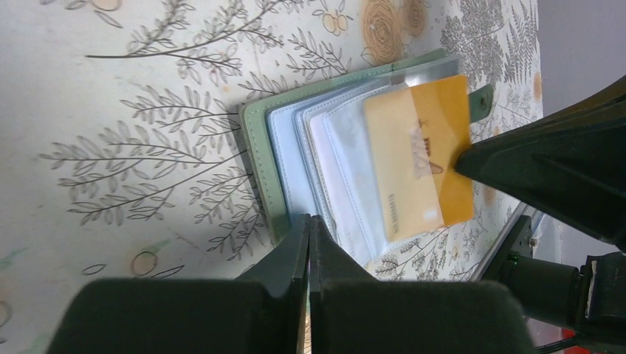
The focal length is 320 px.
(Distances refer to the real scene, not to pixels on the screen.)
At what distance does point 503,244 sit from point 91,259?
15.29 inches

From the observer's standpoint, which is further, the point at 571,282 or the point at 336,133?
the point at 571,282

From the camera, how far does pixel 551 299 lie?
0.991 ft

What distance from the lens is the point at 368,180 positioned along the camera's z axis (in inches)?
6.43

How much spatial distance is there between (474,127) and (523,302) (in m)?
0.18

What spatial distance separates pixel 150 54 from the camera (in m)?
0.11

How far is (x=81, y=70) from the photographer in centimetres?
9.5

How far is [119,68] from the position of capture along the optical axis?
0.334 ft

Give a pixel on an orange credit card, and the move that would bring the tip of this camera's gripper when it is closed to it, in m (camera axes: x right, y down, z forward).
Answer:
(421, 155), offset (0.058, -0.032, 0.018)

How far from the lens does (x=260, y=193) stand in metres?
0.14

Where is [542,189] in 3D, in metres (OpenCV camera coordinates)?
(0.117, 0.005, 0.161)

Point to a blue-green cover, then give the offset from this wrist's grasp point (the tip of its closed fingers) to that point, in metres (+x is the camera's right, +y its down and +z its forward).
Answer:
(258,147), offset (-0.021, -0.032, -0.017)

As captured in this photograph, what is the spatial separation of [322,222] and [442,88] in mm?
91

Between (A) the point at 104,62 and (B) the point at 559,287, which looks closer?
(A) the point at 104,62

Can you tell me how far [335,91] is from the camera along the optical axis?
15.4cm

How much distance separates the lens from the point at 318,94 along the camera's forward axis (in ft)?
0.49

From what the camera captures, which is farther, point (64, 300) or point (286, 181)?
point (286, 181)

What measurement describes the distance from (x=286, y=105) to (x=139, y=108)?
2.20 inches

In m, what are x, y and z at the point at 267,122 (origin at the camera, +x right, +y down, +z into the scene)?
(-0.020, -0.024, 0.133)
